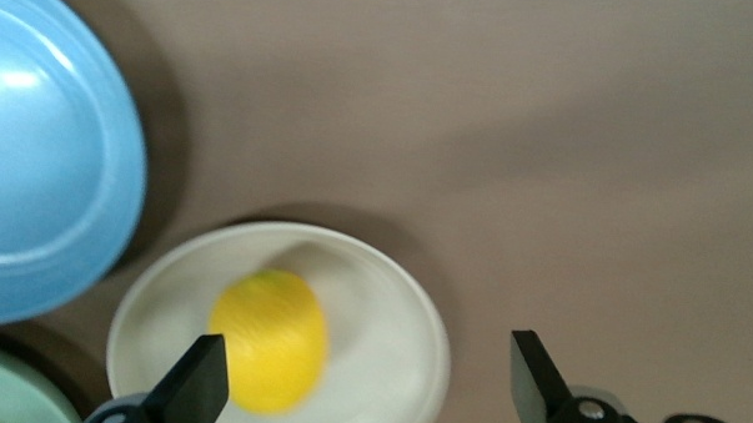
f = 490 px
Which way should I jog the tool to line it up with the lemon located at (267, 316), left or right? My answer: left.
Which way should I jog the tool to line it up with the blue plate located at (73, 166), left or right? My answer: left.
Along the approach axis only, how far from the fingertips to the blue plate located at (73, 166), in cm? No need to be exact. Roughly 10 centimeters.
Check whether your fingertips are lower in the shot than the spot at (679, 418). No.
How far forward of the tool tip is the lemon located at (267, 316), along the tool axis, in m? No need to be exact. Looks like 0.08 meters.
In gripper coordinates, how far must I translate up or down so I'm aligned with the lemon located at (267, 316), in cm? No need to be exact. You'd move 3 centimeters down.
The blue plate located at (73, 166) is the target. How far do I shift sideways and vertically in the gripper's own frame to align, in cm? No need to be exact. Go 16 centimeters left and 5 centimeters up.
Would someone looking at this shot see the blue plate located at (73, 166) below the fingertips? No.
